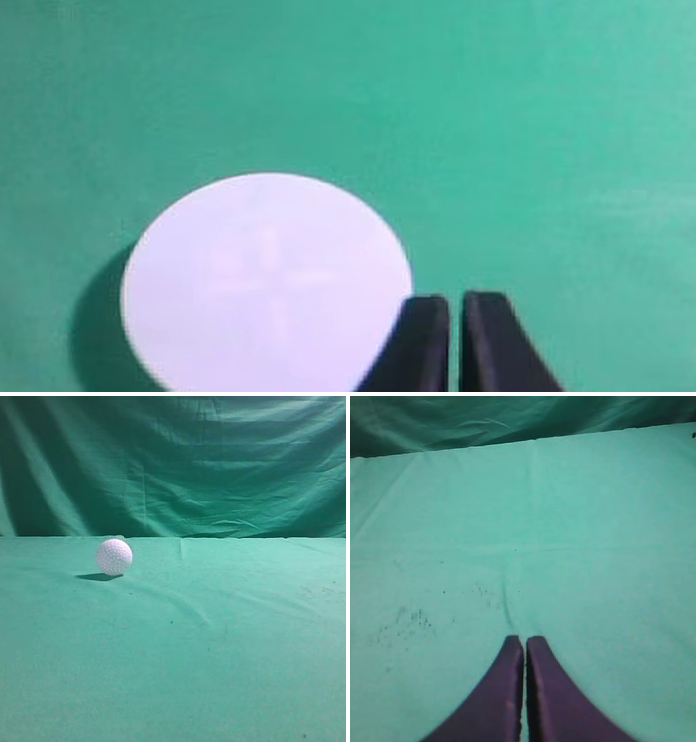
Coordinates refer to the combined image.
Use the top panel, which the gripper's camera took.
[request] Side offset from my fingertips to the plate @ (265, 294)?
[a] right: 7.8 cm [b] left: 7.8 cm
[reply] [b]
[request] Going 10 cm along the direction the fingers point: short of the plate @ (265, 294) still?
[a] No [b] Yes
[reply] [b]
